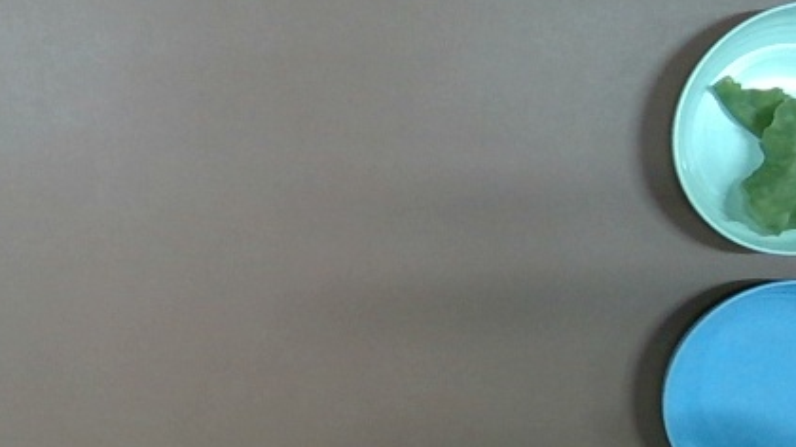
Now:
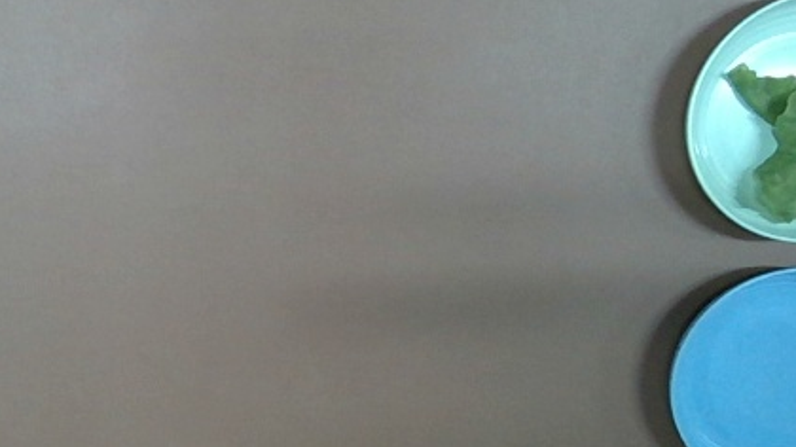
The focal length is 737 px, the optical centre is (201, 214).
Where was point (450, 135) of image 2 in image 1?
[436, 152]
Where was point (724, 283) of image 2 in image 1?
[715, 296]
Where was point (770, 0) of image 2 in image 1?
[753, 13]
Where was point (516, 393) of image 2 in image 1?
[508, 409]
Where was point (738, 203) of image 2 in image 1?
[726, 216]
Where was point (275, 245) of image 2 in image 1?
[263, 265]
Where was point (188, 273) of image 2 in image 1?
[176, 295]
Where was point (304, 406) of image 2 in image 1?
[295, 426]
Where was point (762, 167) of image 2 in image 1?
[750, 180]
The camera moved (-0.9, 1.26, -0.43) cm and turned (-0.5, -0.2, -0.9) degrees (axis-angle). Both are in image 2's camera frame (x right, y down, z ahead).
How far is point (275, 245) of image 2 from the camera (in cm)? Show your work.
In image 1: (263, 265)
Lens distortion: small
Corrected for the turn = (263, 265) rotated by (0.5, 0.2, 0.9) degrees = (265, 260)
Shift in y = 260 - 245 = 15 px
Pixels from centre = 260 - 214 = 46 px
Depth = (focal length * move down - pixels from centre * move ahead) / shift = (737 * 1.26 - 46 * (-0.43)) / 15 = (928.62 - (-19.78)) / 15 = 948.4 / 15 = 63.2 cm
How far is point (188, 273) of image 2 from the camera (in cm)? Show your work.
In image 1: (176, 295)
Lens distortion: small
Corrected for the turn = (176, 295) rotated by (0.5, 0.2, 0.9) degrees = (177, 288)
Shift in y = 288 - 273 = 15 px
Pixels from centre = 288 - 214 = 74 px
Depth = (focal length * move down - pixels from centre * move ahead) / shift = (737 * 1.26 - 74 * (-0.43)) / 15 = (928.62 - (-31.82)) / 15 = 960.44 / 15 = 64.0 cm
